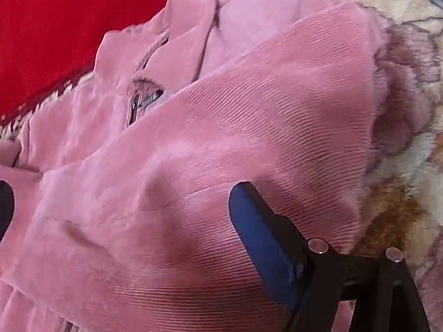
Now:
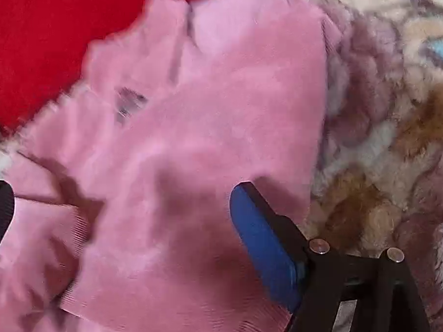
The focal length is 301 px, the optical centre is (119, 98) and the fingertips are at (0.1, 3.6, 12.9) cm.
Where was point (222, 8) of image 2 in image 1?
[254, 2]
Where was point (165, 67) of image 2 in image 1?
[185, 60]
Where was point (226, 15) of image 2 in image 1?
[259, 9]
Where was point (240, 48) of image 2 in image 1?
[274, 44]
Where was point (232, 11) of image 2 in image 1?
[265, 5]
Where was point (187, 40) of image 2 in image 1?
[213, 34]
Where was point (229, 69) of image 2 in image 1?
[260, 65]
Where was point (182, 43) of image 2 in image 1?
[207, 36]
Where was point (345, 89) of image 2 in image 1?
[383, 97]
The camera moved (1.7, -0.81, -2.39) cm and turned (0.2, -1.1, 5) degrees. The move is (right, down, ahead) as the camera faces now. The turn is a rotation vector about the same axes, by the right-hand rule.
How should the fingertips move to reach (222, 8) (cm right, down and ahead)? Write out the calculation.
Match in image 1: (254, 2)
Lens distortion: too large to triangulate
Depth ≈ 23.0 cm
Right of the camera ≈ 8.5 cm
Down from the camera ≈ -7.5 cm
From the fingertips = (right, down, depth) - fingertips = (8.5, -7.5, 23.0) - (0.1, 3.6, 12.9) = (8.4, -11.1, 10.1) cm
Between the fingers? no
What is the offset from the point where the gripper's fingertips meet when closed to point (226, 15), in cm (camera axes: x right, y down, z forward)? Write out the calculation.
Match in image 1: (259, 9)
Lens distortion: too large to triangulate
Depth ≈ 22.1 cm
Right of the camera ≈ 8.5 cm
Down from the camera ≈ -6.5 cm
From the fingertips = (right, down, depth) - fingertips = (8.5, -6.5, 22.1) - (0.1, 3.6, 12.9) = (8.4, -10.1, 9.2) cm
Between the fingers? no
